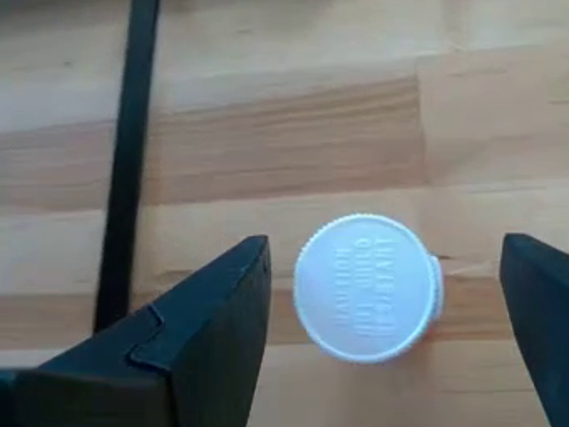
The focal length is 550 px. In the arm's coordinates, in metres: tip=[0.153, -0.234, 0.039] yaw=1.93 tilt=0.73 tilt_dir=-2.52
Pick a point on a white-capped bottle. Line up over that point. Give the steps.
White-capped bottle: pixel (369, 285)
Spot straight below the gripper: (397, 256)
Offset right in the image ≈ -0.005 m
Offset up in the image ≈ -0.007 m
Image right, in the arm's axes = (cos(yaw), sin(yaw)) = (cos(1.93), sin(1.93)) = (-0.352, 0.936)
Image up, in the arm's axes = (-sin(yaw), cos(yaw)) = (-0.936, -0.352)
Move = offset right · image right + offset up · image up = -0.005 · (-0.352, 0.936) + (-0.007) · (-0.936, -0.352) = (0.008, -0.002) m
New position = tip + move = (0.153, -0.234) + (0.008, -0.002) = (0.161, -0.236) m
Length of the move = √(0.008² + (-0.002)²) = 0.008 m
Lined up before the move (within 0.02 m)? 0.008 < 0.02, so yes
